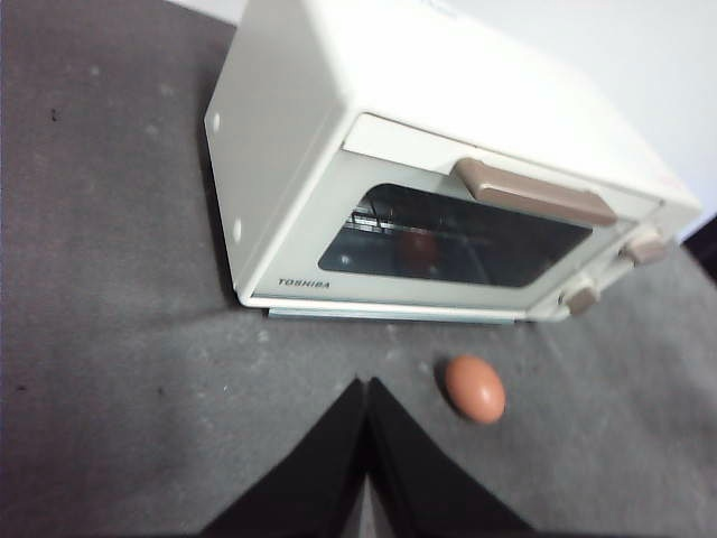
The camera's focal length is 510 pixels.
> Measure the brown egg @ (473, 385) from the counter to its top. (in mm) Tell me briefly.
It's 32 mm tall.
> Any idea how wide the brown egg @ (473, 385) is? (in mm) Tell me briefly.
Around 45 mm, I'd say.
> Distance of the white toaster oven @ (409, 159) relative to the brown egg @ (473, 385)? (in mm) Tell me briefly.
Looks like 217 mm.
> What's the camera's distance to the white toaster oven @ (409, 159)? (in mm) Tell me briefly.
About 285 mm from the camera.
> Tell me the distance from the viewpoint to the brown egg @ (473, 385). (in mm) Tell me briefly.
Depth: 420 mm.
